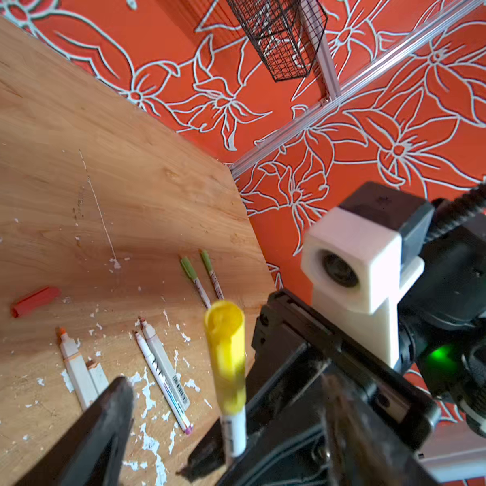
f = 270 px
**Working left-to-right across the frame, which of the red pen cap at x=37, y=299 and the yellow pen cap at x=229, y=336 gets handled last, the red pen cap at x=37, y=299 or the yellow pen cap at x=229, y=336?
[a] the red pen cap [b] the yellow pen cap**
[b]

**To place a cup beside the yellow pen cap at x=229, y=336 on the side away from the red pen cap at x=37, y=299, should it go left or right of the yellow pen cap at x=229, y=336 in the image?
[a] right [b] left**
[a]

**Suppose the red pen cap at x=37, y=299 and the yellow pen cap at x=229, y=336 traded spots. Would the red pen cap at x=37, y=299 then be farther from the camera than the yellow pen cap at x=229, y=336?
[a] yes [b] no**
[b]

